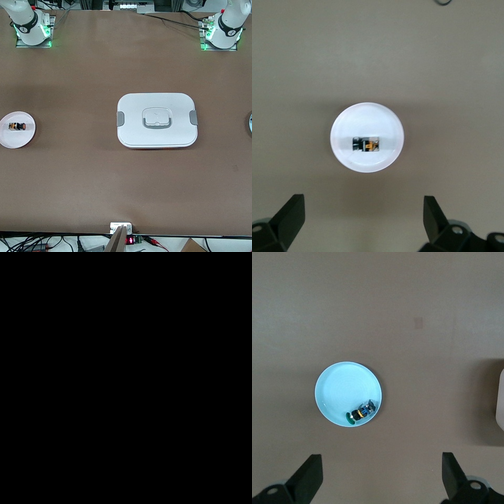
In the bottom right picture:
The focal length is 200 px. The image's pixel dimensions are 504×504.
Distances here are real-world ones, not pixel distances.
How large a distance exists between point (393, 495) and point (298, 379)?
456 millimetres

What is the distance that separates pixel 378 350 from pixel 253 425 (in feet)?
1.439

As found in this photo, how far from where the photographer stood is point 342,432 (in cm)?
61.0

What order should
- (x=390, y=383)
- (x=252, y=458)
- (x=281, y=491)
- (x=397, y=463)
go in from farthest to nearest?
(x=252, y=458) → (x=397, y=463) → (x=390, y=383) → (x=281, y=491)

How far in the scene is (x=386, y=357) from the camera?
1.835ft

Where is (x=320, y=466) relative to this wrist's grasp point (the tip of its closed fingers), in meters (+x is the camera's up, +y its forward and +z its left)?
(0.001, -0.015, 0.046)

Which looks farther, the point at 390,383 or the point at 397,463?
the point at 397,463

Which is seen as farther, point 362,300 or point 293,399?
point 293,399

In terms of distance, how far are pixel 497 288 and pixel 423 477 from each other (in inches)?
22.46

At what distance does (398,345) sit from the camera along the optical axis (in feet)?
1.804

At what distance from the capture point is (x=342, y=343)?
1.858 ft

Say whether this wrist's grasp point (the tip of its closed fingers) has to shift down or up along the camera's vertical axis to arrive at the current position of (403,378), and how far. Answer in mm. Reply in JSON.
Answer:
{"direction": "up", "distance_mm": 63}

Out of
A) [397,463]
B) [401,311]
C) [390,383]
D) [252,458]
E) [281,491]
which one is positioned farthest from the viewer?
[252,458]

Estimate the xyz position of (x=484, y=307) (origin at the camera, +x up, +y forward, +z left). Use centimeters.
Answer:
(18.5, 50.8, -27.9)

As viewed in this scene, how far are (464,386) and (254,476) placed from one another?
27.49 inches

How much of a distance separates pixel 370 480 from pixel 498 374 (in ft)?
1.612

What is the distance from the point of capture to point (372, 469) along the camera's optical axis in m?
0.619

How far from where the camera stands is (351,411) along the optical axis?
1.869ft

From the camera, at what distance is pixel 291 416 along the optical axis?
2.032 feet

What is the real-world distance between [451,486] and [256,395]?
0.639 metres

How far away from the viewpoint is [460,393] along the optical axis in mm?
551

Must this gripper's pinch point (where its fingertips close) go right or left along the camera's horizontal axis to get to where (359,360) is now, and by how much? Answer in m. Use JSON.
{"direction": "left", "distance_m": 0.053}

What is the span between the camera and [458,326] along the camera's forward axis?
0.524m

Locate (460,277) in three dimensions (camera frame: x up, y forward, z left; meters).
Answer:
(0.258, 0.504, -0.212)

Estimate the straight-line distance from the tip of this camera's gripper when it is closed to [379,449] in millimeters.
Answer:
467

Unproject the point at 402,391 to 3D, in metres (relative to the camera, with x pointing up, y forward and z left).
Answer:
(-0.038, 0.570, -0.069)

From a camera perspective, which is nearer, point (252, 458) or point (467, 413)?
point (467, 413)
